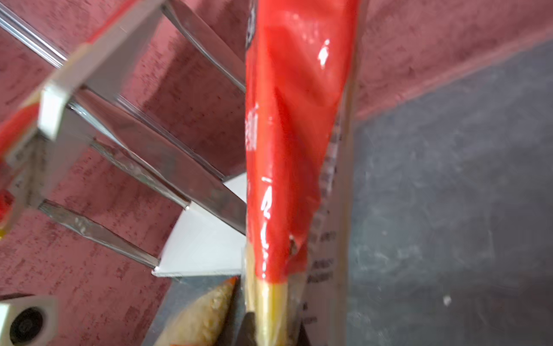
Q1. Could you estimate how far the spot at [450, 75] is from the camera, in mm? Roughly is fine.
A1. ~416 mm

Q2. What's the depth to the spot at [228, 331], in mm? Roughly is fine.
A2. ~468 mm

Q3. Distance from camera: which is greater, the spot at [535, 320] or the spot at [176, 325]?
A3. the spot at [176, 325]

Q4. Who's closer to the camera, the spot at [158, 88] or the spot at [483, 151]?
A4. the spot at [483, 151]

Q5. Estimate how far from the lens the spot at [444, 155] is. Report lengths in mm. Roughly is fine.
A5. ~347 mm

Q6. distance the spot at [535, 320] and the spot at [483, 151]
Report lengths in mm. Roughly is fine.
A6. ~158 mm

